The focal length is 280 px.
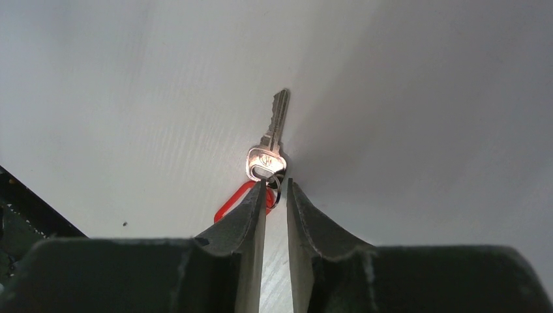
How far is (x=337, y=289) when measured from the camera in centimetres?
4.4

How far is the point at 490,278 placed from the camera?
3.1 centimetres

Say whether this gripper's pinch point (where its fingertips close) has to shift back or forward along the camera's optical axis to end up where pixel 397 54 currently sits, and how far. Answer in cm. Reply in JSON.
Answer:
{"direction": "back", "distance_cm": 3.0}

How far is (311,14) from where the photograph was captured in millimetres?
129

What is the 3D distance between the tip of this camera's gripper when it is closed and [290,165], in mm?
14

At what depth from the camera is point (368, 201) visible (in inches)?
5.48

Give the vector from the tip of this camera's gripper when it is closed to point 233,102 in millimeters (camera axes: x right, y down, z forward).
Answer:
(-23, -47, 6)

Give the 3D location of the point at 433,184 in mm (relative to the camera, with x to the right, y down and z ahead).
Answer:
(70, 12, 126)

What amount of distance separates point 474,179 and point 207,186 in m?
0.140

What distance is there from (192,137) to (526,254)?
175 millimetres

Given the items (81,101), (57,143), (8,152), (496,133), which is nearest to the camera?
(496,133)

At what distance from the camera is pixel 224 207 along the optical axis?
17.3 centimetres

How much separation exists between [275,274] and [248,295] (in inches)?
4.49

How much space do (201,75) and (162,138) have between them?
0.052 m

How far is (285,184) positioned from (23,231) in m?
0.294

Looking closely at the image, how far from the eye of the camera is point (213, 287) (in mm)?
44

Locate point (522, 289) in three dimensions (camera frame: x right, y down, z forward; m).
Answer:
(0.027, 0.014, 0.030)

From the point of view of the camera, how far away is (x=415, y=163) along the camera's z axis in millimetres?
127

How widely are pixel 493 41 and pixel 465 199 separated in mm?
65

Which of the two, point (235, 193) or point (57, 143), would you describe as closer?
point (235, 193)

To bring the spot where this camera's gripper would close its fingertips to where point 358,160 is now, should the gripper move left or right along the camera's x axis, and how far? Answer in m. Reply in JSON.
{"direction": "right", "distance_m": 0.040}

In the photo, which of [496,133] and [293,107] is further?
[293,107]

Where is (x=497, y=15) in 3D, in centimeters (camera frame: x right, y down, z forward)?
(8.2, -5.3, 10.4)

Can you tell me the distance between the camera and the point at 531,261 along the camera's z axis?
0.387 ft

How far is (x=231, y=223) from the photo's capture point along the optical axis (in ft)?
0.294

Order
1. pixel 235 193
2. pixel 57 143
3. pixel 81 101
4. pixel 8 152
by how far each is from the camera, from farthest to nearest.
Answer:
pixel 8 152, pixel 57 143, pixel 81 101, pixel 235 193

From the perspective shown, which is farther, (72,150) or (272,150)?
(72,150)
